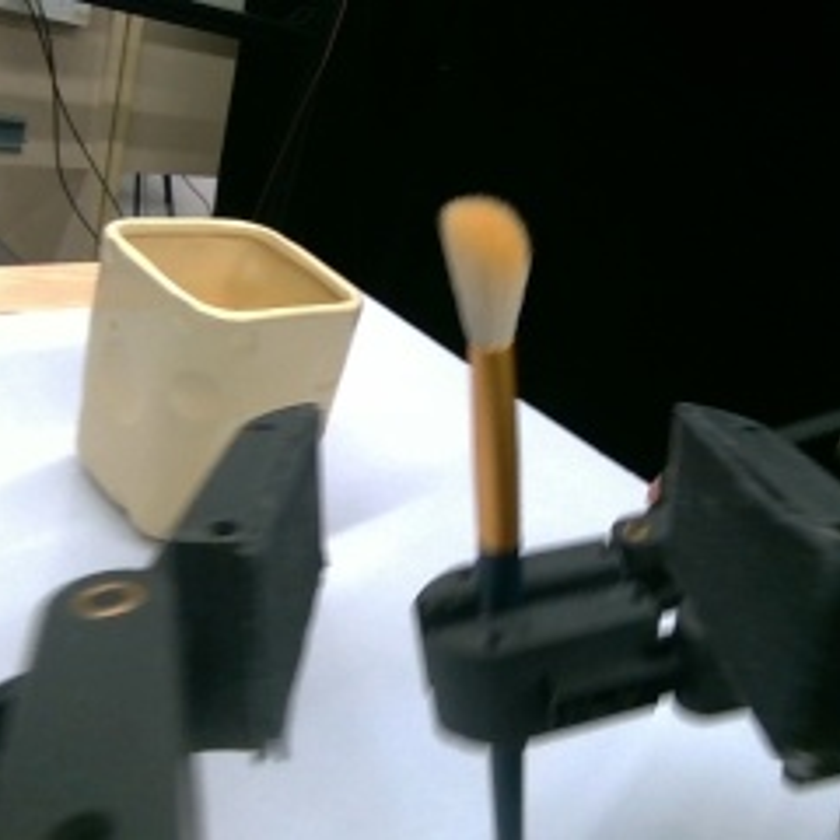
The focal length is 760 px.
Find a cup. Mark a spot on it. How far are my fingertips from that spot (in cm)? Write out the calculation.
Where the fingertips would meet: at (481, 470), depth ≈ 11.4 cm
Cup: at (201, 306), depth ≈ 24.9 cm
Ahead = object depth - fingertip depth = 24.9 - 11.4 = 13.5 cm
Right of the fingertips ≈ -8.0 cm
Down from the fingertips ≈ -4.5 cm
Distance = √(ahead² + right² + down²) = √(13.5² + (-8.0)² + (-4.5)²) = 16.3 cm
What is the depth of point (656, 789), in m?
0.277
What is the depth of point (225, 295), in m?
0.337
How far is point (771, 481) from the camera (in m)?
0.087
